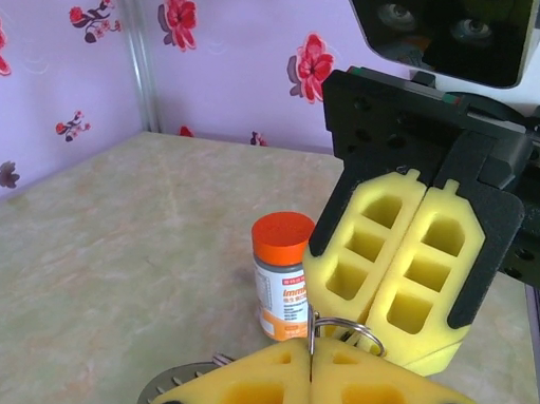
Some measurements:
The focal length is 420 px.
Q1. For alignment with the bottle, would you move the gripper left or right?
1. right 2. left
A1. 2.

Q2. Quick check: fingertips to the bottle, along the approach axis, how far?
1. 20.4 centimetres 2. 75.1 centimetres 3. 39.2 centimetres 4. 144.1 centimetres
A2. 1.

